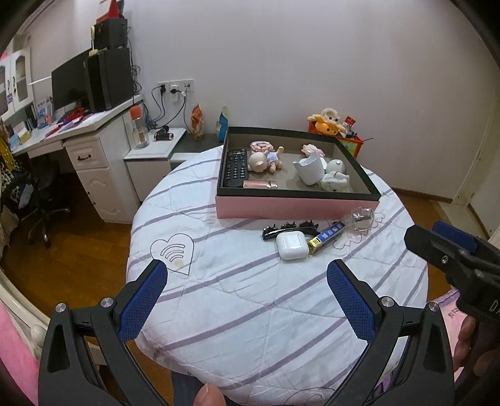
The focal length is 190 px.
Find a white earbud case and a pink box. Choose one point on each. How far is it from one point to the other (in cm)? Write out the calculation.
White earbud case: at (291, 245), depth ≈ 25.2 cm
Pink box: at (297, 209), depth ≈ 28.9 cm
Difference across the image ≈ 5.1 cm
Depth difference = 28.9 - 25.2 = 3.7 cm
Total distance = sqrt(difference across the image^2 + depth difference^2) = sqrt(5.1^2 + 3.7^2) = 6.3 cm
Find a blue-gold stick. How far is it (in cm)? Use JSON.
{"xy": [327, 237], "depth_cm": 26.1}
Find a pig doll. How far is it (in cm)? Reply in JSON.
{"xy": [261, 161], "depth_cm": 35.7}
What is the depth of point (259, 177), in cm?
37.6
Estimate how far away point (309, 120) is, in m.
1.026
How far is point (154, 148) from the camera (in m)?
1.005
